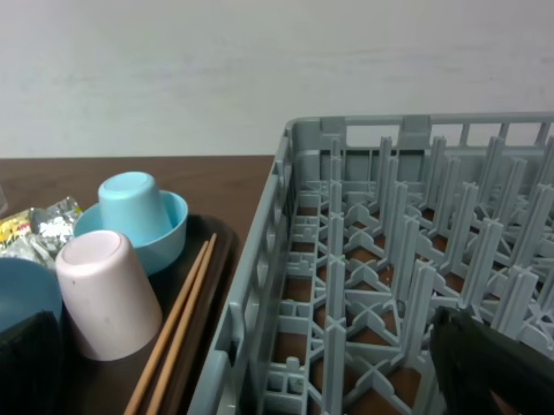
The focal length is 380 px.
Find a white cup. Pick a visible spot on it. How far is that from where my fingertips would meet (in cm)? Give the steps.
Where the fingertips would meet: pixel (237, 343), depth ≈ 9.5 cm
White cup: pixel (111, 303), depth ≈ 27.0 cm
Forward = object depth − fingertip depth = 27.0 − 9.5 = 17.5 cm
Right of the fingertips ≈ -9.1 cm
Down from the fingertips ≈ 3.6 cm
Total distance = √(forward² + right² + down²) = √(17.5² + (-9.1)² + 3.6²) = 20.1 cm
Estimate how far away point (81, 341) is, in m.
0.28
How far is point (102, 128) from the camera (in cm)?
65.3
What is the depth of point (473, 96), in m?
0.52
